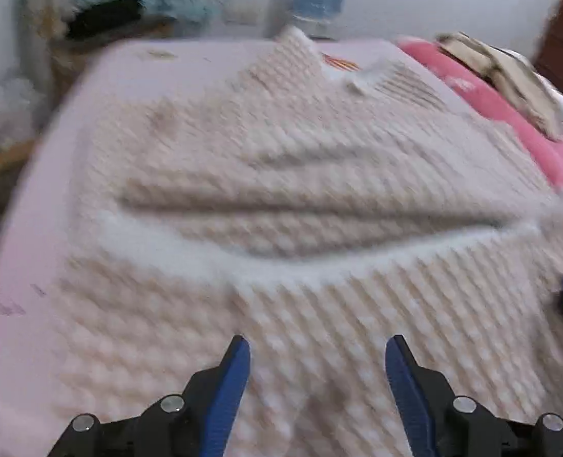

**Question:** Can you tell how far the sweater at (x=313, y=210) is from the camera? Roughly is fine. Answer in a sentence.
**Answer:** I'd say 17 cm.

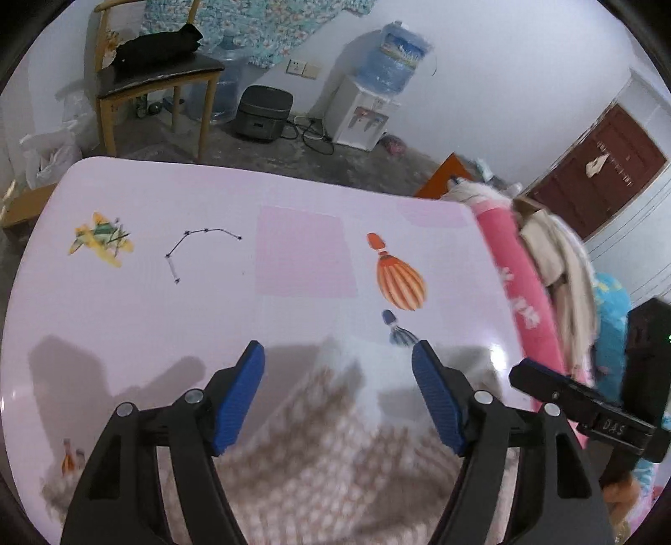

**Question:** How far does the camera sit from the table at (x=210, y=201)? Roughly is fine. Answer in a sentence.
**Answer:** It's about 22 cm away.

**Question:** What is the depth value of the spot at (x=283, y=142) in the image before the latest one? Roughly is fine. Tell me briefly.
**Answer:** Depth: 20 cm.

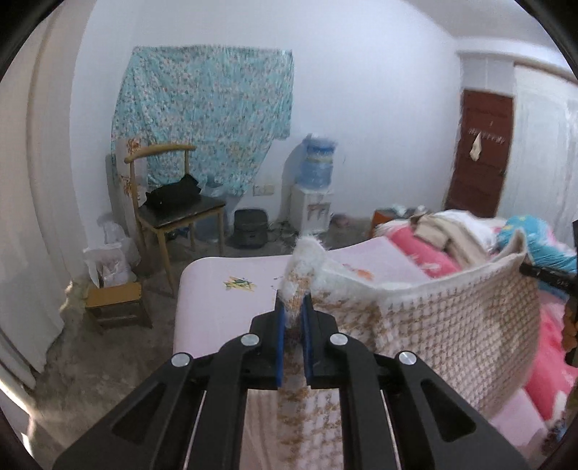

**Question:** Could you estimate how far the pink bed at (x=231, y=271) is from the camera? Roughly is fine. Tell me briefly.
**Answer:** 49 cm or so.

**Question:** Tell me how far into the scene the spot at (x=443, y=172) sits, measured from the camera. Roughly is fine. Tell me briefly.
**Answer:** Around 223 cm.

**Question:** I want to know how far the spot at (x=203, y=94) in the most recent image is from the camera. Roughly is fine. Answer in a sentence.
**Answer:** That's 119 cm.

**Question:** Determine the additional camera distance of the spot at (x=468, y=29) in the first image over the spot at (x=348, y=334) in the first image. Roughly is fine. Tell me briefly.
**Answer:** Roughly 146 cm farther from the camera.

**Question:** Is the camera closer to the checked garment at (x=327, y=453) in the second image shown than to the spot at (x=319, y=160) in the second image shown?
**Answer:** Yes.

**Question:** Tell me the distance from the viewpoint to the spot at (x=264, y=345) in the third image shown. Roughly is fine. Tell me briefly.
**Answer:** 8 cm from the camera.

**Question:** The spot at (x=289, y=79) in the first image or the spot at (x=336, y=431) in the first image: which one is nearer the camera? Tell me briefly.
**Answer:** Going with the spot at (x=336, y=431) in the first image.

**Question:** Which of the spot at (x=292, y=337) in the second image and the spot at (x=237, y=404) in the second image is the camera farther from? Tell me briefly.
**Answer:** The spot at (x=292, y=337) in the second image, by depth.

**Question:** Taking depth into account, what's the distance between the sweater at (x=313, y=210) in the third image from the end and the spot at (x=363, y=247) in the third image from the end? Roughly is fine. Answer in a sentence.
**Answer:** My estimate is 3 cm.

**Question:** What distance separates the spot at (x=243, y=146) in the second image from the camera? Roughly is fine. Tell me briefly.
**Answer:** 96 cm from the camera.

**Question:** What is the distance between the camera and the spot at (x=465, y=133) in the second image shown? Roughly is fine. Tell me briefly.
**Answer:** 135 cm.

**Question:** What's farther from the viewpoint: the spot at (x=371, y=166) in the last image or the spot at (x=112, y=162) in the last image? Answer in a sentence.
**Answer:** That would be the spot at (x=371, y=166) in the last image.

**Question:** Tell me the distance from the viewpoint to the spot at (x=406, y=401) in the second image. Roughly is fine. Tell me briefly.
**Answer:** About 20 cm.

